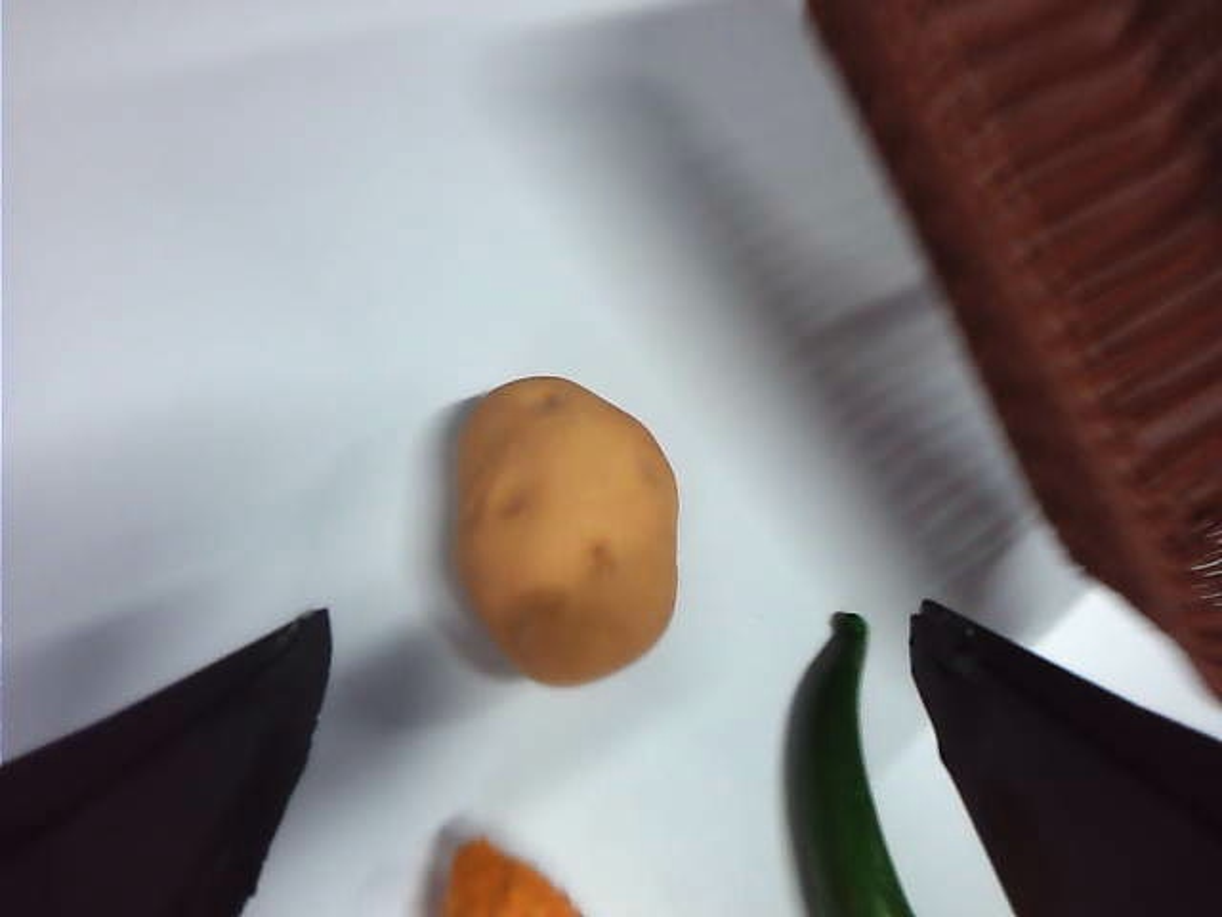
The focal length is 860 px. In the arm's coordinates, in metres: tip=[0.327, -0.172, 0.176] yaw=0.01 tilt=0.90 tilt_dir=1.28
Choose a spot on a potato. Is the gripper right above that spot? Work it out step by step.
Potato: at (566, 533)
Where the gripper would land: (451, 773)
Offset right in the image: about 0.013 m
Offset up in the image: about 0.051 m
Image right, in the arm's axes = (cos(yaw), sin(yaw)) = (cos(0.01), sin(0.01)) = (1.000, 0.010)
Image up, in the arm's axes = (-sin(yaw), cos(yaw)) = (-0.010, 1.000)
Move = offset right * image right + offset up * image up = 0.013 * (1.000, 0.010) + 0.051 * (-0.010, 1.000) = (0.012, 0.051) m
Target = tip + move = (0.327, -0.172) + (0.012, 0.051) = (0.339, -0.121) m
Length of the move = sqrt(0.012^2 + 0.051^2) = 0.052 m
Lined up (within 0.02 m)? 0.052 >= 0.02, so no
